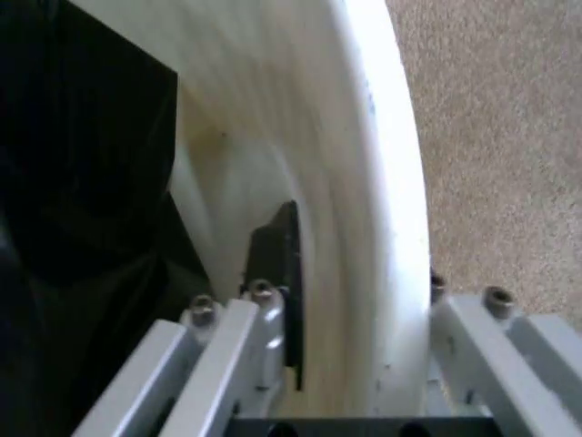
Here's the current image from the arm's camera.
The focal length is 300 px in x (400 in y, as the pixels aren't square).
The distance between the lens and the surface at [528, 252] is 29.7 centimeters.
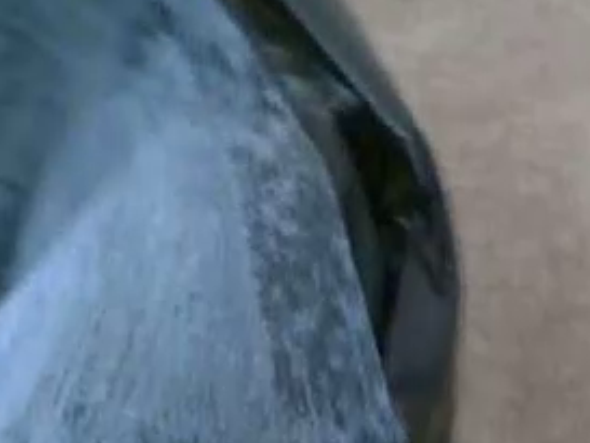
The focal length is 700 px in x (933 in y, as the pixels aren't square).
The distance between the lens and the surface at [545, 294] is 34.0 centimeters.
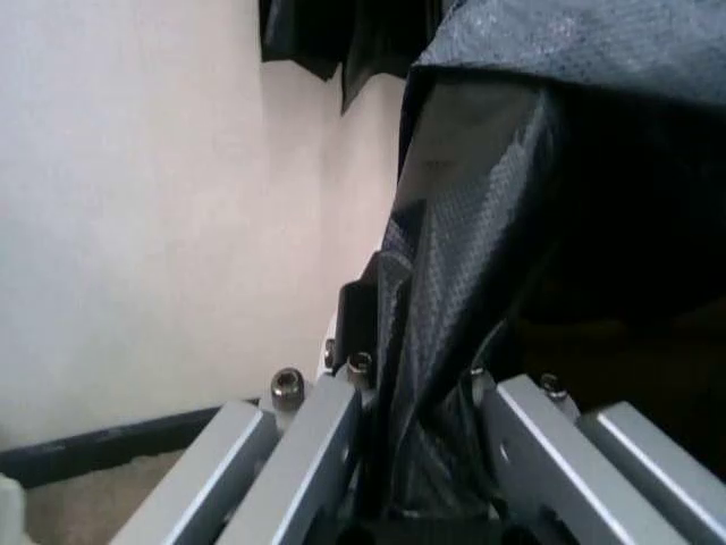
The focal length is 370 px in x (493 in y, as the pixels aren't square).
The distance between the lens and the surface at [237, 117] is 34.3 centimeters.
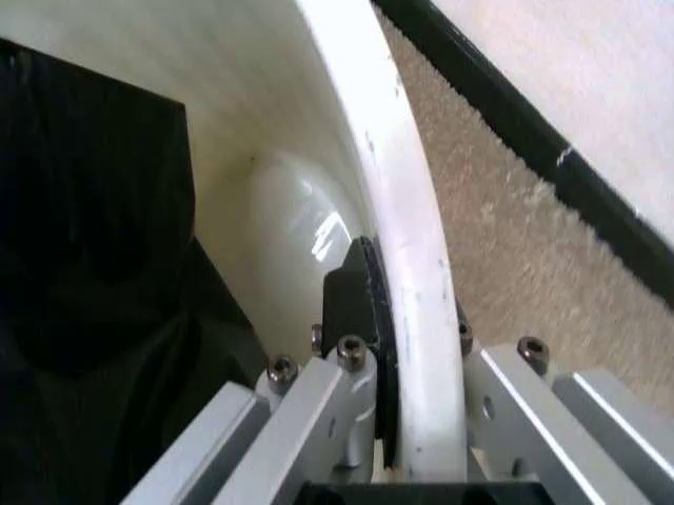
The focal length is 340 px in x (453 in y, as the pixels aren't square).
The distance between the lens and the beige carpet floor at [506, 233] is 37.5 centimeters.
